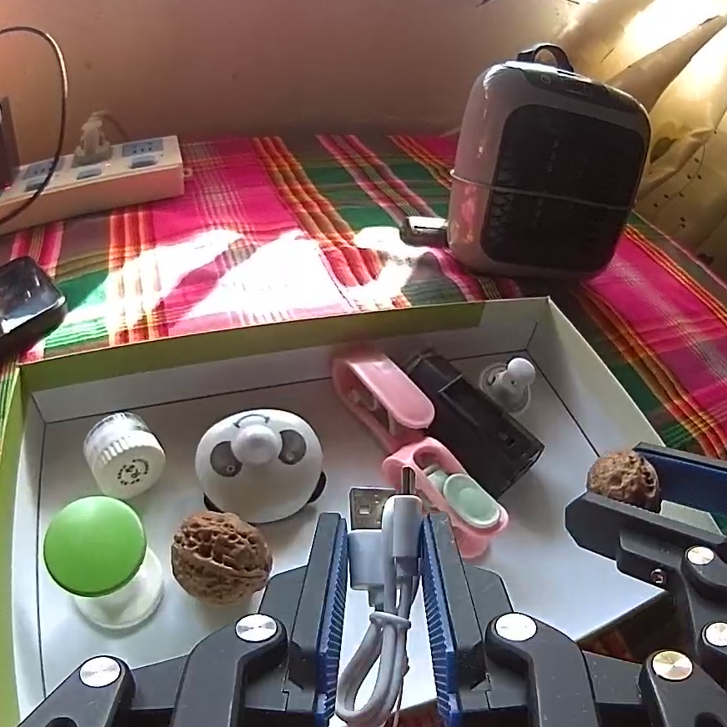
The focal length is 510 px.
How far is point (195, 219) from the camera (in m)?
0.317
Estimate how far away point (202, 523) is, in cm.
14.4
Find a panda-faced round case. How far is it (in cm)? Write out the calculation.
Position in the image: (260, 465)
Endpoints: (195, 472), (323, 462)
Span in pixels = √((323 - 195)² + (472 - 462)²) = 128 px
Actual span ≈ 4.6 cm
Distance from the camera = focal length · actual span / span in pixels = 510 · 4.6 / 128 = 18.3 cm
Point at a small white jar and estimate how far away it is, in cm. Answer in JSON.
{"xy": [124, 453], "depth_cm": 15.7}
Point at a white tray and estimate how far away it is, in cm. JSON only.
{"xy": [557, 564], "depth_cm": 18.2}
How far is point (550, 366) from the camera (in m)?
0.245
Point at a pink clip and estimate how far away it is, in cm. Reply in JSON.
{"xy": [382, 392], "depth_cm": 19.6}
